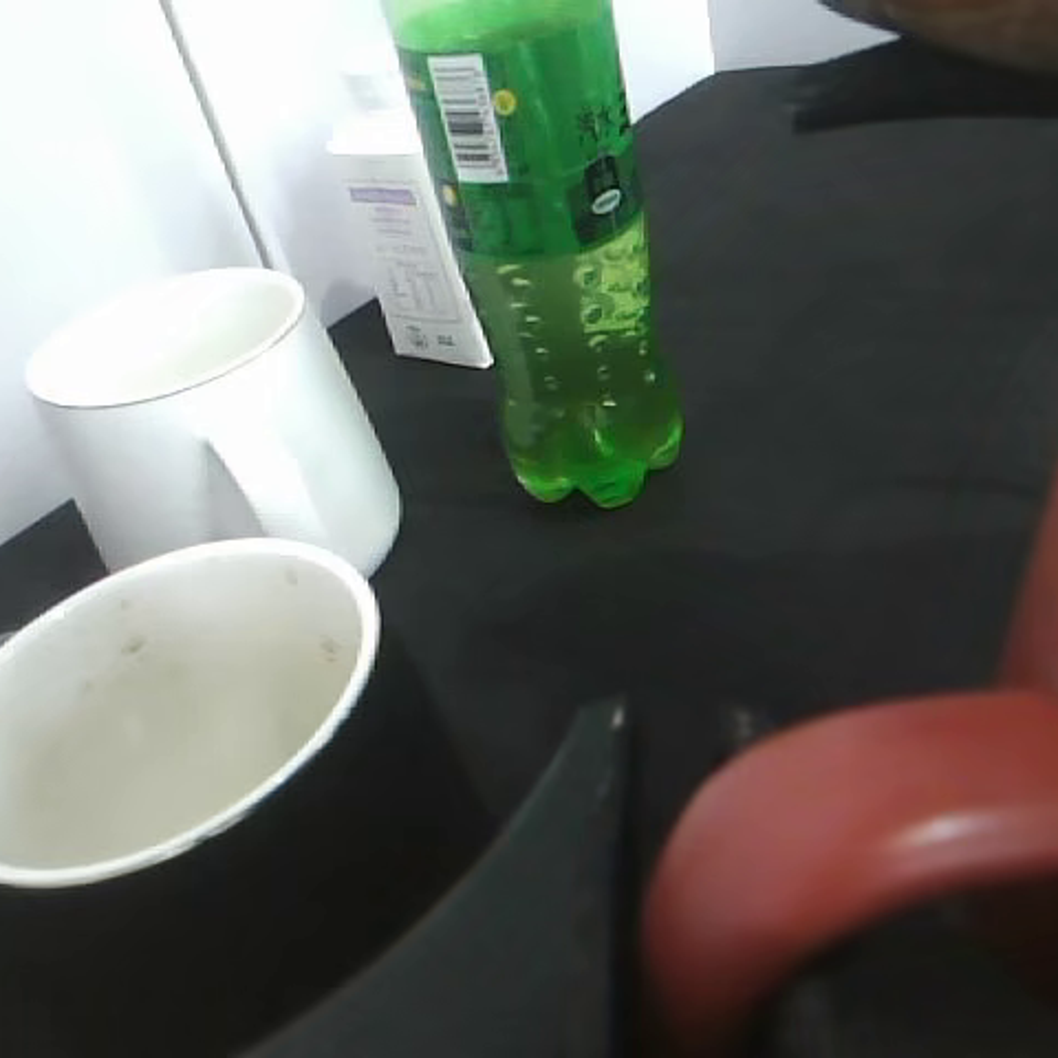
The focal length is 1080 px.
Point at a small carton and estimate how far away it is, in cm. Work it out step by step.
Position in the image: (422, 267)
Edges: (361, 113), (443, 363)
Size in the image = √((443 − 361)² + (363 − 113)²) = 263 px
Actual size ≈ 10.2 cm
Distance = focal length × actual size ÷ size in the image = 1080 × 10.2 ÷ 263 = 41.9 cm
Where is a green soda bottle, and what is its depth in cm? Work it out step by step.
Position in the image: (547, 243)
Edges: (456, 261), (645, 229)
Size in the image = √((645 − 456)² + (261 − 229)²) = 192 px
Actual size ≈ 5.6 cm
Distance = focal length × actual size ÷ size in the image = 1080 × 5.6 ÷ 192 = 31.5 cm
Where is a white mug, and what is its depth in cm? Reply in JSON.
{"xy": [210, 419], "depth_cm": 29.0}
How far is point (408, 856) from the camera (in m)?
0.200
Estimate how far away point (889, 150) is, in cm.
57.5
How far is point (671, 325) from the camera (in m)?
0.453
